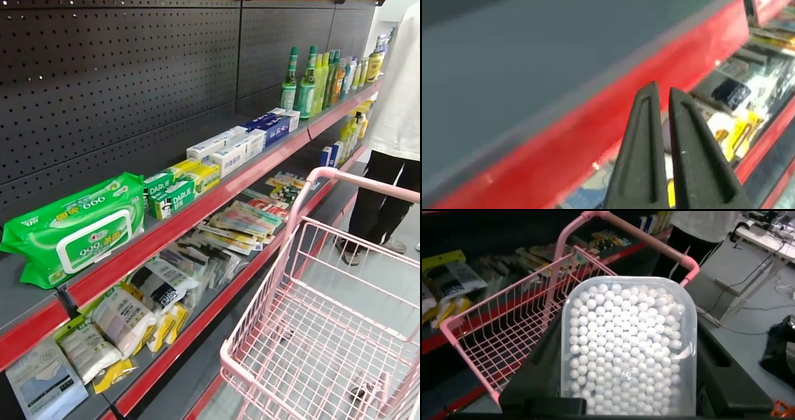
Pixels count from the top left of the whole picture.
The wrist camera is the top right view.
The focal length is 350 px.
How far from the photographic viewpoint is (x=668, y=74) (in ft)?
0.81

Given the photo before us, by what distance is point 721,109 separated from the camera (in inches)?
26.75

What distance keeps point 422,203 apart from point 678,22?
193 millimetres

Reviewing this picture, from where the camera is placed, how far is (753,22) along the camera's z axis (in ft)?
1.07

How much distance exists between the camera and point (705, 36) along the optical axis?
0.27 meters

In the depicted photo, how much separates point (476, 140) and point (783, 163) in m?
1.13

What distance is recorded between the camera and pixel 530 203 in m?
0.19

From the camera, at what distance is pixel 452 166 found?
173 mm

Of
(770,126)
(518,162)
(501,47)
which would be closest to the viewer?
(518,162)

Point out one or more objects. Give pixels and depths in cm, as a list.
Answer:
- shelf (511, 180): 18.2 cm

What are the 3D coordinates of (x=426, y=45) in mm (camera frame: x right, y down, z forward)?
(-134, -44, 273)

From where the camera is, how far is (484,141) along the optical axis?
7.30 inches

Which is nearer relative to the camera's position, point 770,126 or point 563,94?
point 563,94

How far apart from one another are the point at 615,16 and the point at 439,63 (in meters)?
0.13

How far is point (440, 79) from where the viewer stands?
9.35 inches

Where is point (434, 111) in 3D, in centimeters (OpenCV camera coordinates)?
(-10.1, 0.5, 21.2)

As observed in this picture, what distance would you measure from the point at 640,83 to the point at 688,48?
0.06 m
